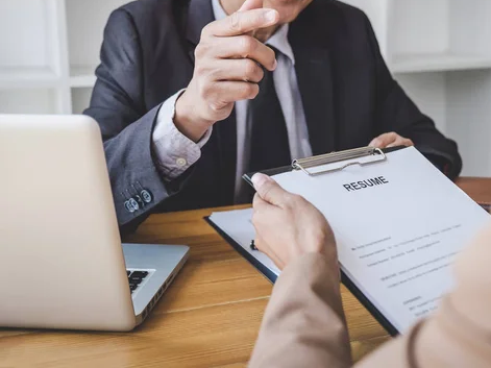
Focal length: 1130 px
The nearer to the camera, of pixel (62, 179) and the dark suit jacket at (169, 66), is pixel (62, 179).
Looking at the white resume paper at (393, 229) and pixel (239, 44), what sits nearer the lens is the white resume paper at (393, 229).
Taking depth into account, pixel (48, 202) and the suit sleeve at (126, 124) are 0.60 m apart.
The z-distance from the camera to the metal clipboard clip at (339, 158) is 1.35 m.
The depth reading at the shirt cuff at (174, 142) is 1.54 m.
